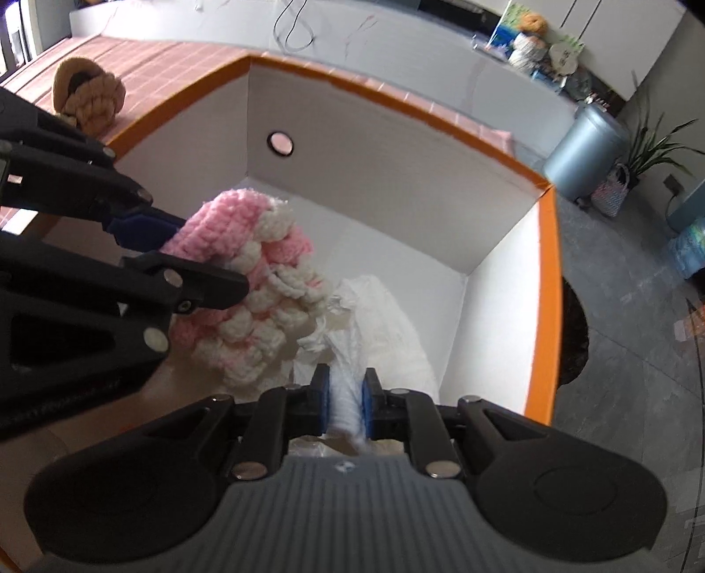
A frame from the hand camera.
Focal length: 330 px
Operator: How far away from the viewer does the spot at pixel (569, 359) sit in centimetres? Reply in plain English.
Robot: By my estimate, the spot at pixel (569, 359) is 49 cm from the camera.
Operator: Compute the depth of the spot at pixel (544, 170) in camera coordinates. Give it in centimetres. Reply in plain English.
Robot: The spot at pixel (544, 170) has a depth from the camera of 117 cm.
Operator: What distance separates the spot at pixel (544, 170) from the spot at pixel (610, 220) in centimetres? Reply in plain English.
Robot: The spot at pixel (544, 170) and the spot at pixel (610, 220) sit about 43 cm from each other.
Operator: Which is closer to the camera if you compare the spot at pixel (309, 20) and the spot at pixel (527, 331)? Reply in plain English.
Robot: Between the spot at pixel (309, 20) and the spot at pixel (527, 331), the lens is nearest to the spot at pixel (527, 331).
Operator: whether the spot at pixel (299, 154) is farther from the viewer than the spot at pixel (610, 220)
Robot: nope
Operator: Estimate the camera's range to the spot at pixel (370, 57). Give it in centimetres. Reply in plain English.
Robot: The camera is separated from the spot at pixel (370, 57) by 113 cm.
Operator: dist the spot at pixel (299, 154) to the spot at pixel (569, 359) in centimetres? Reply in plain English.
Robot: distance from the spot at pixel (299, 154) to the spot at pixel (569, 359) is roughly 55 cm
